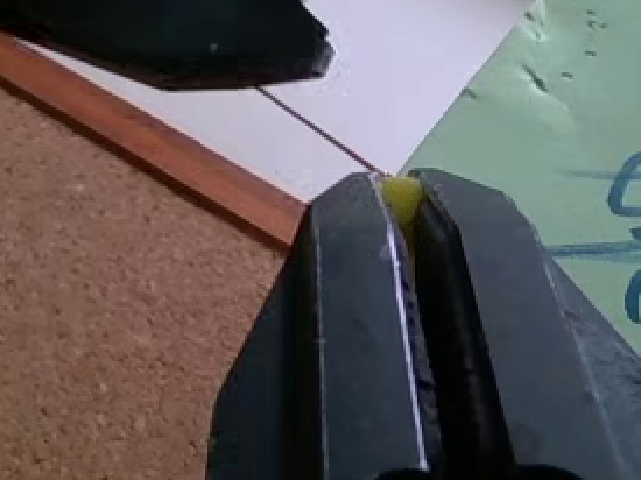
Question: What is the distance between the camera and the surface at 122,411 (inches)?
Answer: It's about 8.6 in away.

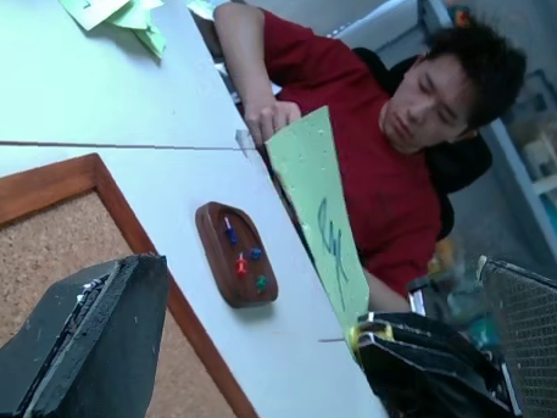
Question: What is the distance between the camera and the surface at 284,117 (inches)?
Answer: It's about 30.9 in away.

